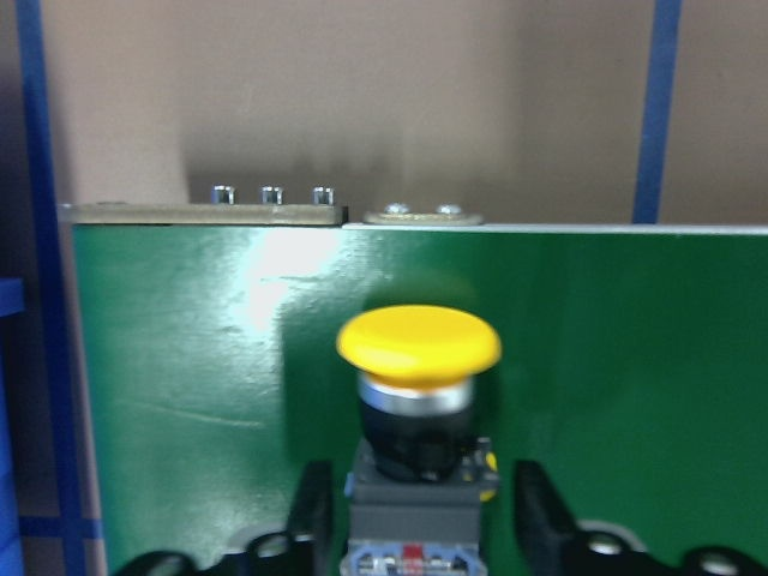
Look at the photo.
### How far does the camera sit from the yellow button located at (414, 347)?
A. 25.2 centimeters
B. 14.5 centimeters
B. 14.5 centimeters

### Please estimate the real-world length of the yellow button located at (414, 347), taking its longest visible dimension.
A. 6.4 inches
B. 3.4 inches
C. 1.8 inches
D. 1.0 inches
C. 1.8 inches

